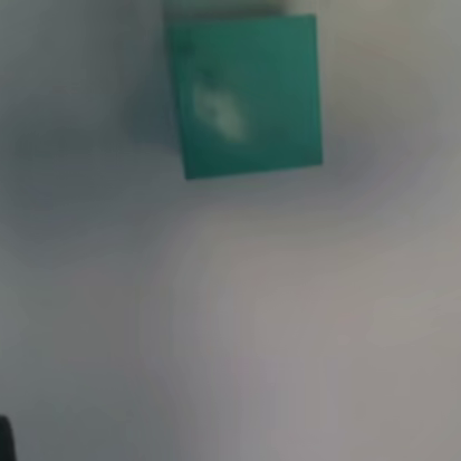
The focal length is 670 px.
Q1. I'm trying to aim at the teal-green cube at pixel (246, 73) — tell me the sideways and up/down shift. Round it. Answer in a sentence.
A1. The in-plane displacement between the gripper axis and the teal-green cube at pixel (246, 73) amounts to 1 cm to the left and 5 cm up.

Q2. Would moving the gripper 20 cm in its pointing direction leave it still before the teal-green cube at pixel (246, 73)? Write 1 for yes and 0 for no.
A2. 0

